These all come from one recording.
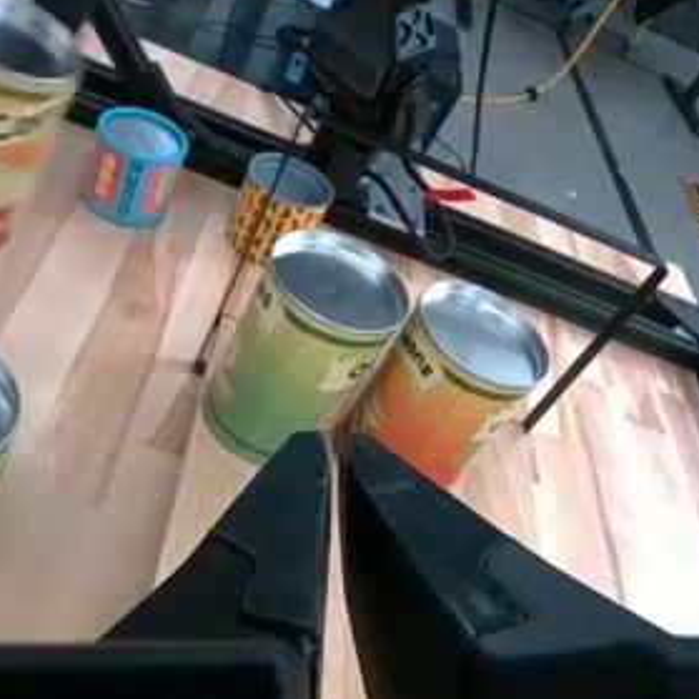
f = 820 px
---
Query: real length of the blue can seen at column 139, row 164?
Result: about 3.2in
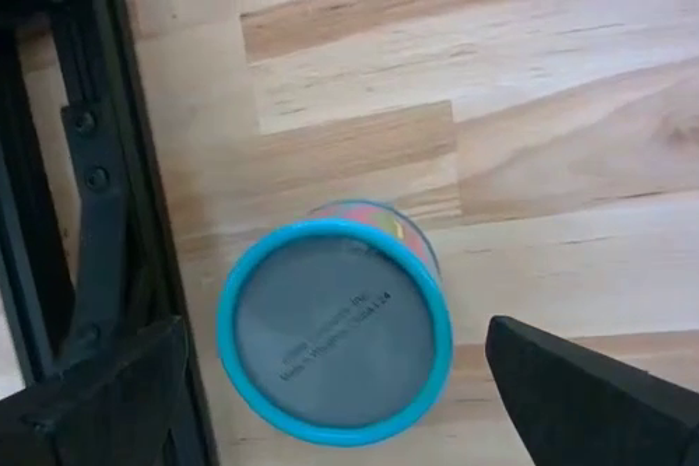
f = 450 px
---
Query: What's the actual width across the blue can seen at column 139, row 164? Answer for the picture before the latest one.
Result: about 2.1in
